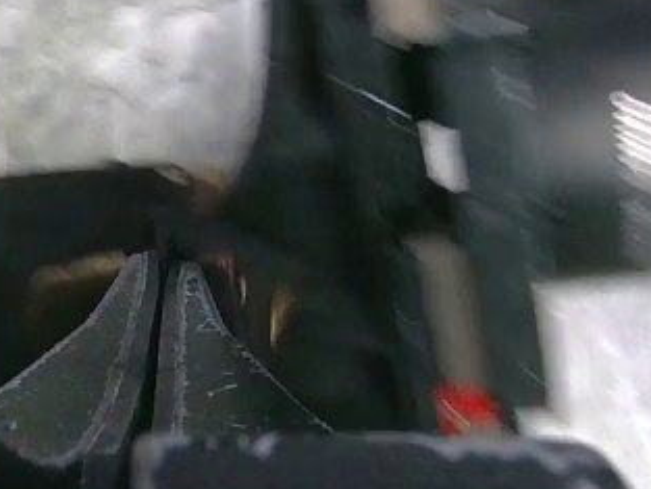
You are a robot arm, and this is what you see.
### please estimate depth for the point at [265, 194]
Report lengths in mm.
Close to 152 millimetres.

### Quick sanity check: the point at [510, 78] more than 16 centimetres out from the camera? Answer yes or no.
No.

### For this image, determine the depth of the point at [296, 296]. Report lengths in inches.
6.3 inches or so.

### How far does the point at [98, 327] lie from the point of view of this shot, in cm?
It's about 10.4 centimetres away.

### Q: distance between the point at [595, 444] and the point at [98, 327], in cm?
Close to 25.4 centimetres.

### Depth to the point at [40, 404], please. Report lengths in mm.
Roughly 80 millimetres from the viewpoint.

